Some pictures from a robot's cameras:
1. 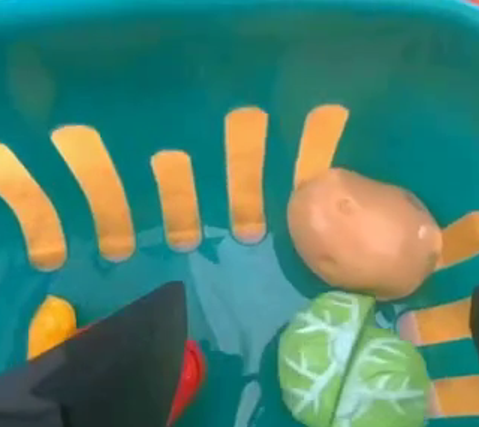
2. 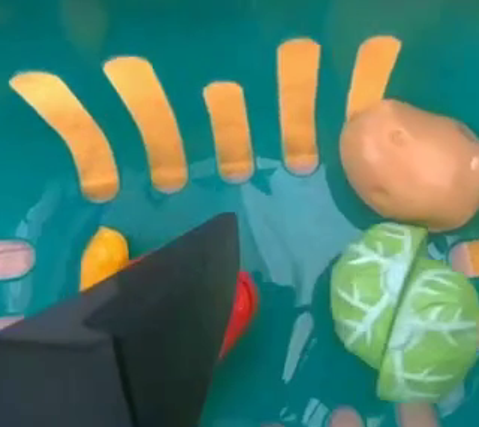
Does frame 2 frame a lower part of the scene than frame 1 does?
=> Yes.
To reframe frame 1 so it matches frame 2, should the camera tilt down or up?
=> Down.
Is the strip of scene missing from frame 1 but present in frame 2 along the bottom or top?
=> Bottom.
